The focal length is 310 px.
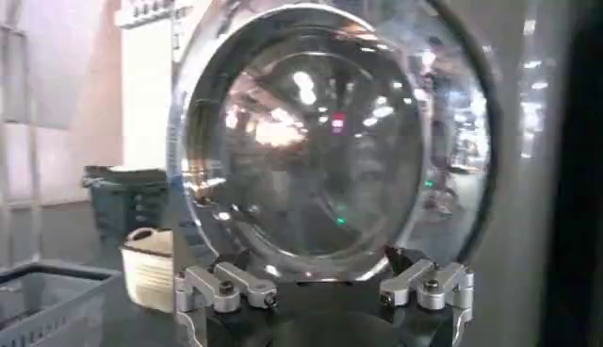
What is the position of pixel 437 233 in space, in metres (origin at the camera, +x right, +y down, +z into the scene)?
(0.166, 0.067, 0.389)

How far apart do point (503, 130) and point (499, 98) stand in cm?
3.5

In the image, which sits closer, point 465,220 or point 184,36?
point 465,220

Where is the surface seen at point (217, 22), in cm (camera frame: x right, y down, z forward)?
(-13.9, -24.7, 48.8)

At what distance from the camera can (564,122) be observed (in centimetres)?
33.4

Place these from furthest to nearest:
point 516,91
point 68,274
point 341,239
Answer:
point 68,274, point 341,239, point 516,91

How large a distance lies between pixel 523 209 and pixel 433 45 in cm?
21.1

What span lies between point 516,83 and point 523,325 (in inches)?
10.49

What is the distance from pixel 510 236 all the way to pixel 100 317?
2.760ft

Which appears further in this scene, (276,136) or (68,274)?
(68,274)

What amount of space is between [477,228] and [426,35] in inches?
9.25

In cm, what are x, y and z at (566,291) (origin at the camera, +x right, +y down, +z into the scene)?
(29.7, 12.7, 35.1)

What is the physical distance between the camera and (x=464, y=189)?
1.203ft

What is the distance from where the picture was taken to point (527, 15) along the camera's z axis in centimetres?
32.5

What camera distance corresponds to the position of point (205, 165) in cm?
56.6

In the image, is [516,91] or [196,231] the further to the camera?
[196,231]

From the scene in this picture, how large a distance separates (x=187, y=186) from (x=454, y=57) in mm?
451

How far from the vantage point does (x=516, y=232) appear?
34.9 cm

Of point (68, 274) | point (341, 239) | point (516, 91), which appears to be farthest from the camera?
point (68, 274)

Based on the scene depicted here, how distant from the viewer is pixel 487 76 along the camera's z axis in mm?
337

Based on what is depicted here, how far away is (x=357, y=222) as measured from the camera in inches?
18.74

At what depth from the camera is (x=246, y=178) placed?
56.2 cm

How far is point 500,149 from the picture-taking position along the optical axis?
34.5 centimetres
